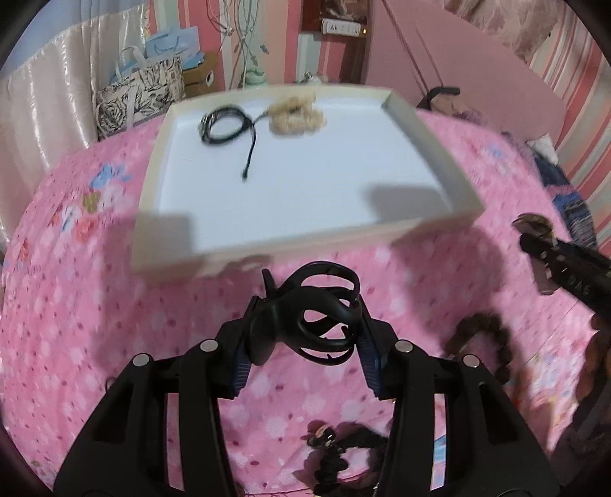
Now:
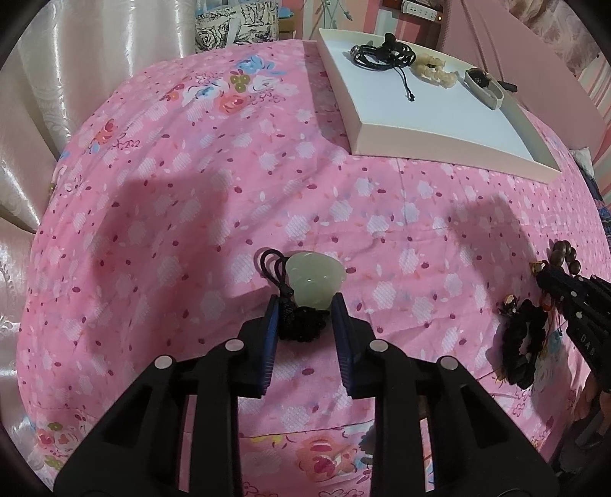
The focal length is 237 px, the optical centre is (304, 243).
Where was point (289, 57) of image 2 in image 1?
[141, 152]
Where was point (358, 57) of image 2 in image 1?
[204, 133]
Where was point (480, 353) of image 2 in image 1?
[282, 473]
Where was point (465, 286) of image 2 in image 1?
[255, 417]
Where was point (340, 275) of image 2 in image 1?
hidden
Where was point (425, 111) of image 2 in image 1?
[259, 190]
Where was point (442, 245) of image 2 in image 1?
hidden
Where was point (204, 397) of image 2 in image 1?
on the gripper
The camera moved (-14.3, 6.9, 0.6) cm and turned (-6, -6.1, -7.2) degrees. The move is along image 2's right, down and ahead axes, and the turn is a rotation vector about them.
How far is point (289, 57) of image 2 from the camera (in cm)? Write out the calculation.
In image 1: (141, 152)
Lens distortion: too large to triangulate
Depth ~ 22.6 cm
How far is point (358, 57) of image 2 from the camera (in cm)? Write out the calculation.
In image 1: (204, 133)
Lens distortion: too large to triangulate
Depth ~ 22.7 cm
